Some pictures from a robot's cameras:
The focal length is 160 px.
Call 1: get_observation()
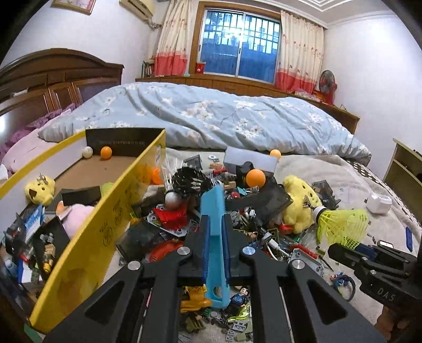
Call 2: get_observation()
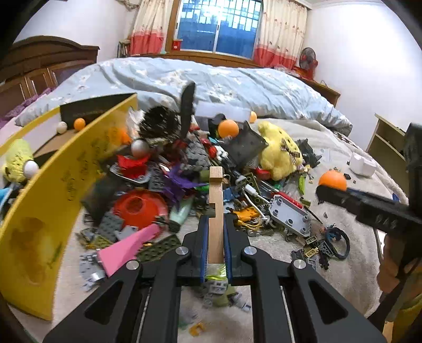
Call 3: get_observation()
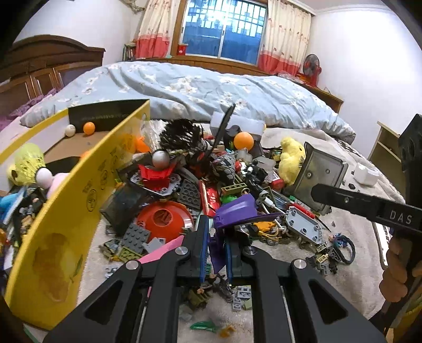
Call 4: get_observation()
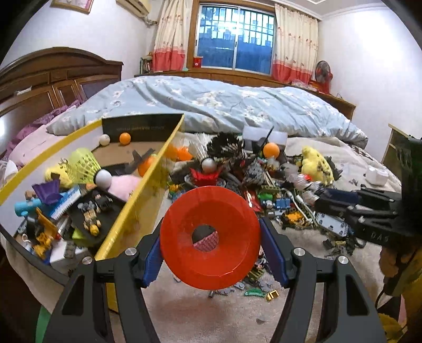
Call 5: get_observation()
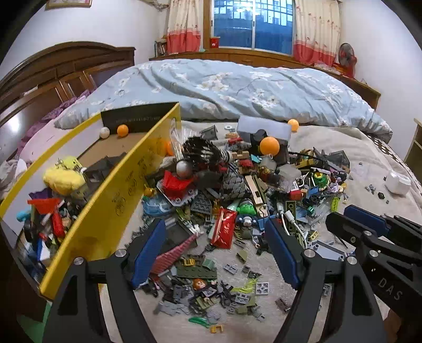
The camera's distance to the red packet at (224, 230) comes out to 20.2 centimetres.
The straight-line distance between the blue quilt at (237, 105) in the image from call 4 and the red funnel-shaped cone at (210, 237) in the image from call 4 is 62.1 centimetres.
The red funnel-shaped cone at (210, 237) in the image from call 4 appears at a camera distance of 17.7 centimetres.
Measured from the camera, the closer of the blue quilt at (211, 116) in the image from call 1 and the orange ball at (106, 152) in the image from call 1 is the orange ball.
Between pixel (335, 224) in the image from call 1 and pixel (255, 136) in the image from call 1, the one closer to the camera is pixel (335, 224) in the image from call 1.
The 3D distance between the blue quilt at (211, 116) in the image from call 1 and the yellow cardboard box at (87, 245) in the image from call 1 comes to 60.7 centimetres.
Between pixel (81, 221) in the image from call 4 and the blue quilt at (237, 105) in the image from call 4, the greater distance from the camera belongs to the blue quilt at (237, 105) in the image from call 4.
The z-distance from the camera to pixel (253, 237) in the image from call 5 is 20.0 centimetres.
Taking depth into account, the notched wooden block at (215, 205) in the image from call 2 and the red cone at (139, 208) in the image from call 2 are 9.8 centimetres apart.
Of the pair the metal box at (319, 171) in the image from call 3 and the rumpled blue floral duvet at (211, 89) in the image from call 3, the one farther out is the rumpled blue floral duvet.
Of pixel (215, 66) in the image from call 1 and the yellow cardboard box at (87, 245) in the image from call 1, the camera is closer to the yellow cardboard box at (87, 245) in the image from call 1.
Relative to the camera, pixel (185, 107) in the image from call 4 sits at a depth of 64.0 centimetres.
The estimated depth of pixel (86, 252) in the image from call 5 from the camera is 11.9 centimetres.
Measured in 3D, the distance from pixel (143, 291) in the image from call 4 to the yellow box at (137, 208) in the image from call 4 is 9.8 centimetres.
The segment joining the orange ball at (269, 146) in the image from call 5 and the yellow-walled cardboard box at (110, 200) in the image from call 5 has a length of 27.7 centimetres.
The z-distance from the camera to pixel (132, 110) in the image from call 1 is 66.6 centimetres.
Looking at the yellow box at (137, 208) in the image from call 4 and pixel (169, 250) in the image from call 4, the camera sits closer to pixel (169, 250) in the image from call 4.
